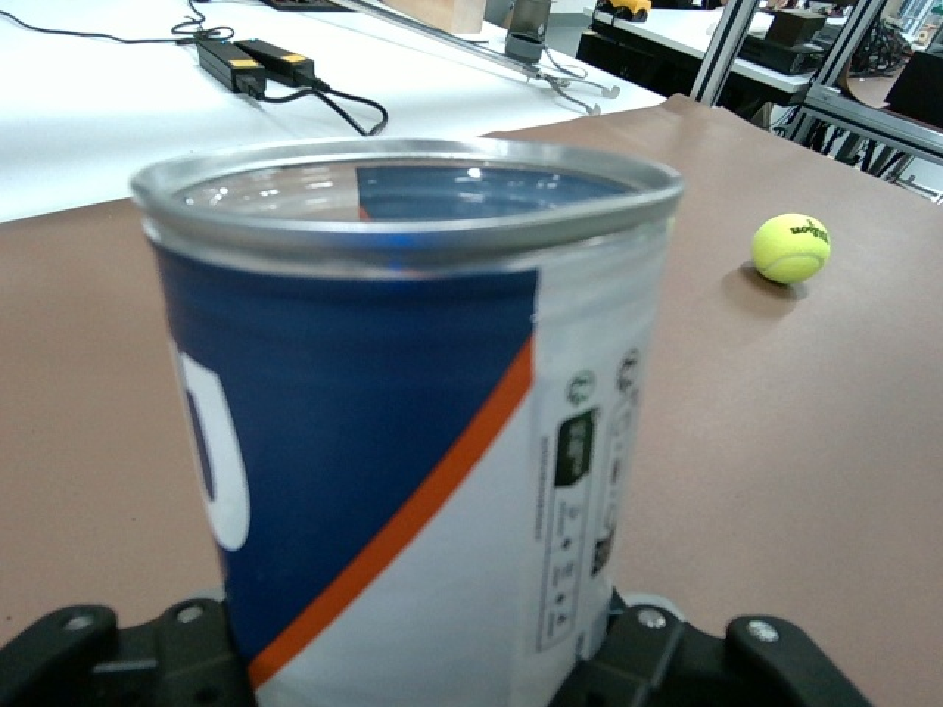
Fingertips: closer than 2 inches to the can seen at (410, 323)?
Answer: no
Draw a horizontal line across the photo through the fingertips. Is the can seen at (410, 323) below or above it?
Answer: above
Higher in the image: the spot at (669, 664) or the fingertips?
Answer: the fingertips
